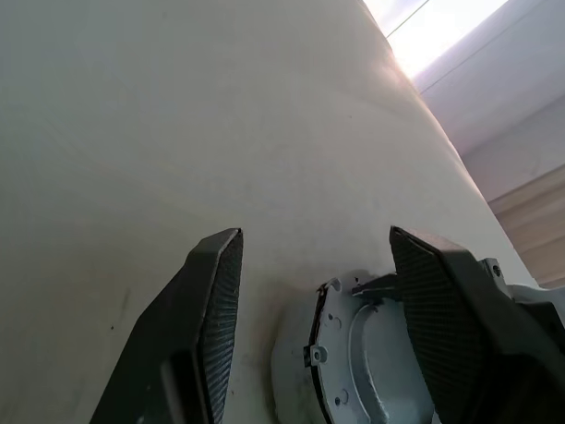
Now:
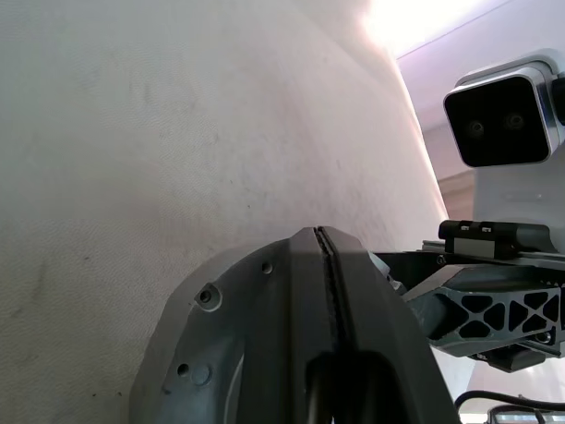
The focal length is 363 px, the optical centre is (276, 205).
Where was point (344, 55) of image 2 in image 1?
[368, 110]
